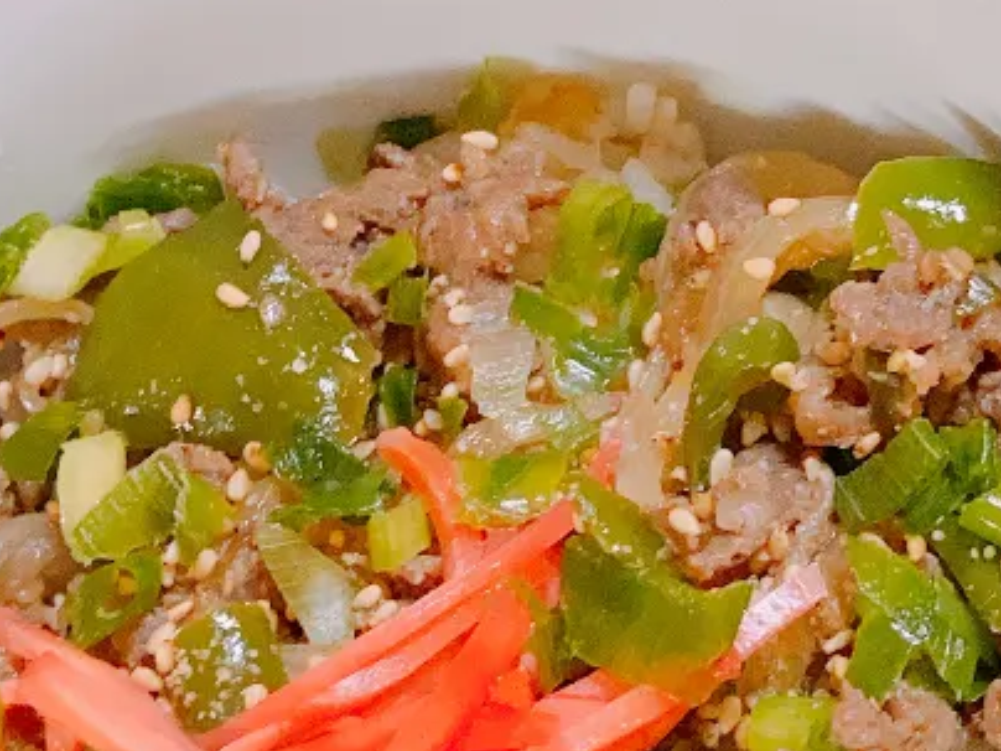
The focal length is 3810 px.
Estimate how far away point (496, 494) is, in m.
0.393
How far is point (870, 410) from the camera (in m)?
0.393
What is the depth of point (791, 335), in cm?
39.6
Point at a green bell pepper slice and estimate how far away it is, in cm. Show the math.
Position in the image: (219, 343)
Edges: (87, 325), (367, 368)
Span in pixels = sqrt((367 - 87)^2 + (368 - 325)^2) = 283 px
Actual span: about 3.0 cm
Distance = focal length * actual span / span in pixels = 3810 * 3.0 / 283 = 40.4 cm
